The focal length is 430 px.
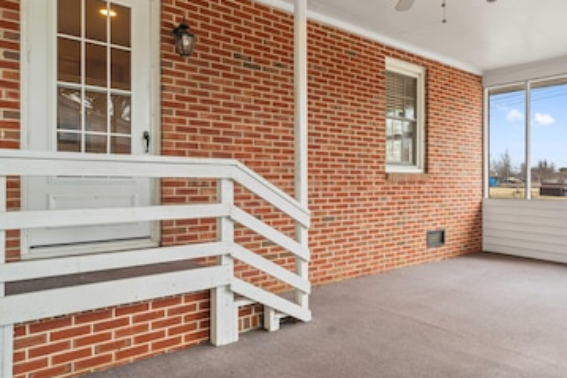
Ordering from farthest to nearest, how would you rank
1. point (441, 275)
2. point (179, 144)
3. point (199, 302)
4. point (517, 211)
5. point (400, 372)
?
point (517, 211) → point (441, 275) → point (179, 144) → point (199, 302) → point (400, 372)

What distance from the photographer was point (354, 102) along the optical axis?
4.83 meters

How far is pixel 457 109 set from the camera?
5961 millimetres

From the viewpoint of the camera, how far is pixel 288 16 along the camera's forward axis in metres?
4.28

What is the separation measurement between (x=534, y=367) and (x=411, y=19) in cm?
356

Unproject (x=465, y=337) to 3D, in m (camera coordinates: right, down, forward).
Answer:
(1.31, 1.07, 2.90)

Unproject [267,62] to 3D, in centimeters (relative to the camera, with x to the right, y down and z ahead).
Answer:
(-11, -120, 416)

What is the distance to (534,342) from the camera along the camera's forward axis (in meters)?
2.72

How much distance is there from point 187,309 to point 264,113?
1.94 metres

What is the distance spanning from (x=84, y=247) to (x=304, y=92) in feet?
6.56

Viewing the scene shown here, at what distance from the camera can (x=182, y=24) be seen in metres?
3.68

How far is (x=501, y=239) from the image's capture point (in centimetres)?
604

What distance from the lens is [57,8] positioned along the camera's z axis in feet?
10.8

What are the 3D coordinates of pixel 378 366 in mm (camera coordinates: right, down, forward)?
(590, 1077, 2550)

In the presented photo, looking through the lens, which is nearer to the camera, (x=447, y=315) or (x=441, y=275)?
(x=447, y=315)

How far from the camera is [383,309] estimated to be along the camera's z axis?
3636 millimetres

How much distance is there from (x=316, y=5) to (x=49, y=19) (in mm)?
2265

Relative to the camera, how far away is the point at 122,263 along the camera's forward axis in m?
2.74

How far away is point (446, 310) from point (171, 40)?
3.21m

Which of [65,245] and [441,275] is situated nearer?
[65,245]

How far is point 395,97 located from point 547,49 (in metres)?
2.08

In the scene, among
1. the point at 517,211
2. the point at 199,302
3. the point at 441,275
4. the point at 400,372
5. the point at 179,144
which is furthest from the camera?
the point at 517,211

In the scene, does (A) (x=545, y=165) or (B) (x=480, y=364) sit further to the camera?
(A) (x=545, y=165)
